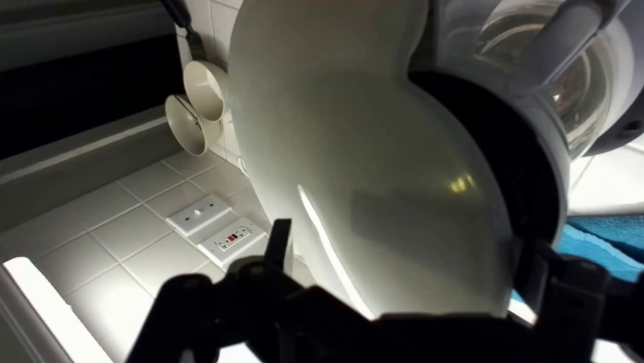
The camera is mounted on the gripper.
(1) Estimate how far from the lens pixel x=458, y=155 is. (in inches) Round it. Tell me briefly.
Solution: The camera is separated from pixel x=458, y=155 by 6 in.
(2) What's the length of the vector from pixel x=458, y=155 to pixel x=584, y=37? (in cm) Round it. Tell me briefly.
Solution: The Euclidean distance from pixel x=458, y=155 to pixel x=584, y=37 measures 15 cm.
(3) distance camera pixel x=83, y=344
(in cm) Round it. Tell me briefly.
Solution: The estimated depth of pixel x=83, y=344 from the camera is 48 cm.
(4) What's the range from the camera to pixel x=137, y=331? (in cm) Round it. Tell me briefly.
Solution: Pixel x=137, y=331 has a depth from the camera of 58 cm.
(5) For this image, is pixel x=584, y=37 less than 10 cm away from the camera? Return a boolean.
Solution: false
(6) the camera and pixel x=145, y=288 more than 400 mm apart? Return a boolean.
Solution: true
